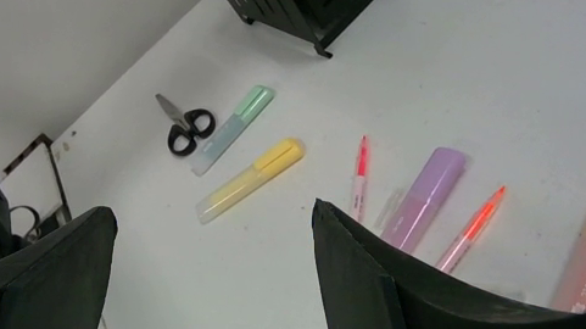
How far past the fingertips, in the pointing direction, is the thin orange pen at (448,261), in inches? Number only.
2.5
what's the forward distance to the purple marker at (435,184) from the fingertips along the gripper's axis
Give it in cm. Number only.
11.7
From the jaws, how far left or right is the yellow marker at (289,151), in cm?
6.0 right
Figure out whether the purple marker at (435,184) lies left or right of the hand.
right
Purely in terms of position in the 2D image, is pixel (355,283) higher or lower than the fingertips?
lower
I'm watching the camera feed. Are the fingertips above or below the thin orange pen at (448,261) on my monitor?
above
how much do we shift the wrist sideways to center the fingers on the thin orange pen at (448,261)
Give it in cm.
14.8 right
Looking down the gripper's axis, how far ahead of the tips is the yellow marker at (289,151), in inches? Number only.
8.0
